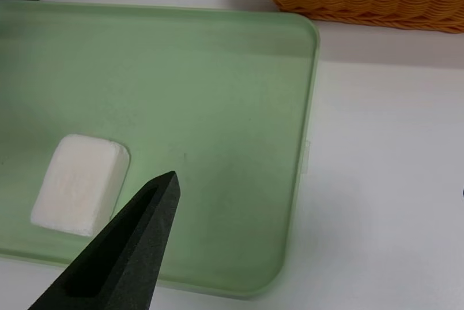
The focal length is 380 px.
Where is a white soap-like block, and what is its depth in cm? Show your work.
Pixel: (80, 185)
Edge pixels: (64, 232), (97, 138)
Apparent size = sqrt((97 - 64)**2 + (232 - 138)**2) = 100 px
Physical size ~ 8.5 cm
Depth = focal length * physical size / apparent size = 380 * 8.5 / 100 = 32.3 cm
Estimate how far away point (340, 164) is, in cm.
32.9
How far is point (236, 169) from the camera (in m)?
0.34
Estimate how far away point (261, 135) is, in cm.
34.2
